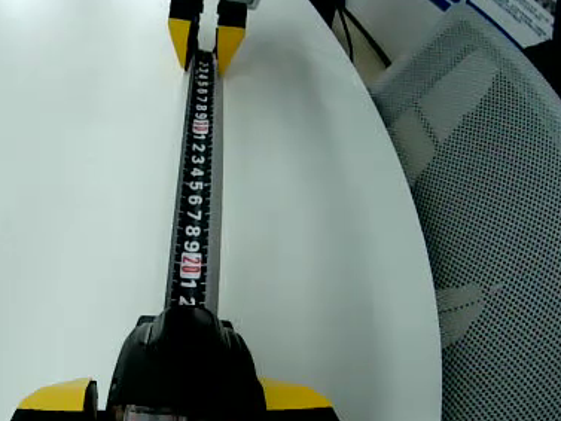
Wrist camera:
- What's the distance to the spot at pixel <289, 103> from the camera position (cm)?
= 26.8
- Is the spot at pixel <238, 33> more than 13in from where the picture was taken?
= No
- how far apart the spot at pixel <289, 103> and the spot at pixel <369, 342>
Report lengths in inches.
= 7.9
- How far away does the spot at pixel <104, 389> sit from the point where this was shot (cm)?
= 12.3
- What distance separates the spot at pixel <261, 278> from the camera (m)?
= 0.179
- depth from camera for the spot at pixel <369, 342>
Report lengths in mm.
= 177
